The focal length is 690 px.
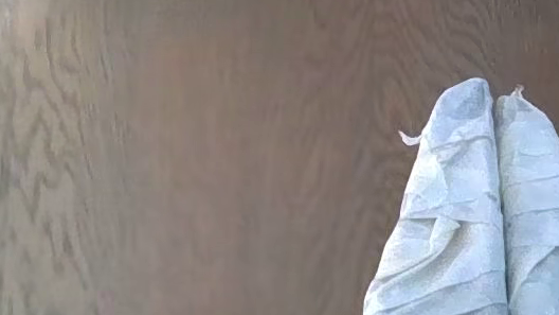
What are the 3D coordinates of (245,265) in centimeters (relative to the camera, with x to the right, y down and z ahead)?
(-3.1, 10.9, 72.2)

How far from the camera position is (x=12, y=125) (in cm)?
79.6

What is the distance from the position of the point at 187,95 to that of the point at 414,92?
0.237 metres

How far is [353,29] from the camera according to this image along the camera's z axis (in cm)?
71.2

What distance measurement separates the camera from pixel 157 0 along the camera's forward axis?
30.13 inches

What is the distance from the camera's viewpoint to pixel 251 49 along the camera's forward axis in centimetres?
73.7

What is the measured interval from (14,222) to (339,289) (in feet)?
1.150

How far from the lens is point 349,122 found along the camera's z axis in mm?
705

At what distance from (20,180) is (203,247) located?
0.210 meters

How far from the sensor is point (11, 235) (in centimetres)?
79.0

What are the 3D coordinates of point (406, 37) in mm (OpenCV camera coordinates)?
(130, -123, 697)

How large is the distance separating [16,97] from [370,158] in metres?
0.384

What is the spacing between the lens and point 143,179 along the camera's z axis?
75.7cm

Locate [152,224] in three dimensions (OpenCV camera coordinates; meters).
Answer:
(-0.125, 0.068, 0.750)

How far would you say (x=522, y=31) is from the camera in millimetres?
667

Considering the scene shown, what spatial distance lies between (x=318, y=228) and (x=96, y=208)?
234 mm

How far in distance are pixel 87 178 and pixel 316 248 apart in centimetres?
25.3

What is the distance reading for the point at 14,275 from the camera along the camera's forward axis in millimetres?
787
